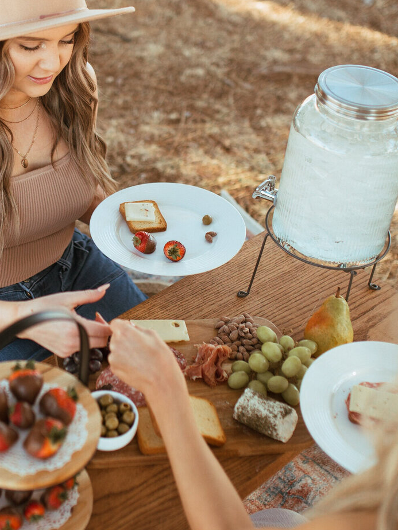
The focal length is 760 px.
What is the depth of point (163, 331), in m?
1.747
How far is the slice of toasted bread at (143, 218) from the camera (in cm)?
188.3
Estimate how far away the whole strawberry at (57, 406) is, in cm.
117.5
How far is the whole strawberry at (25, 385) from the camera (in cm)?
118.8
